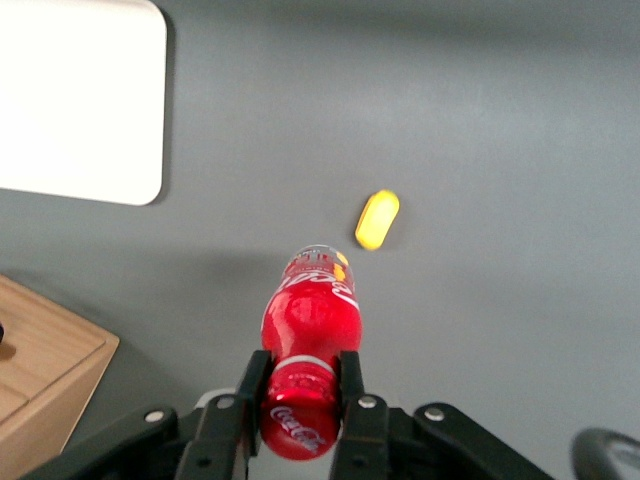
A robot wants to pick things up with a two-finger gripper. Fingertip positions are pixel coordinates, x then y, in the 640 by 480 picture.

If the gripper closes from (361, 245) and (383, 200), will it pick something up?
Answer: No

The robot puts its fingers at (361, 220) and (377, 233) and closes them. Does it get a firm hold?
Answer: No

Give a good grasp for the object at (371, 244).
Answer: [[355, 209], [392, 226]]

